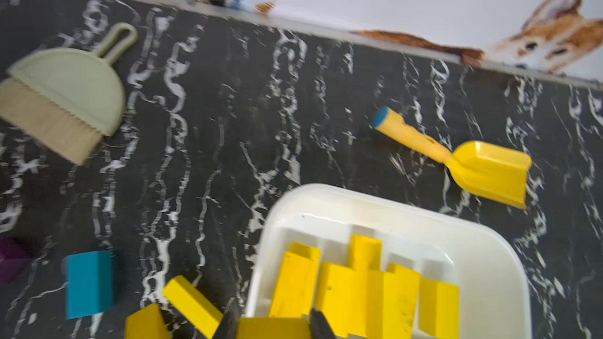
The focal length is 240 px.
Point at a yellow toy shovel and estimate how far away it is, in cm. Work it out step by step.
Position in the image: (477, 170)
Opposite edges: (391, 138), (526, 183)
Span in the image = √((526 − 391)² + (183 − 138)²) = 142 px
Real span ≈ 17.0 cm
Depth = focal length × real span ÷ span in the image = 240 × 17.0 ÷ 142 = 28.7 cm
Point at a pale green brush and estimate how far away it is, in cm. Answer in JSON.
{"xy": [61, 91], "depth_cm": 25.5}
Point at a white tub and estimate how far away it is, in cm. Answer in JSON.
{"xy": [496, 263], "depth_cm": 22.1}
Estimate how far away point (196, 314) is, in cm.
21.0
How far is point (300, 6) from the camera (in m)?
0.323
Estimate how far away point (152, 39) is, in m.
0.288
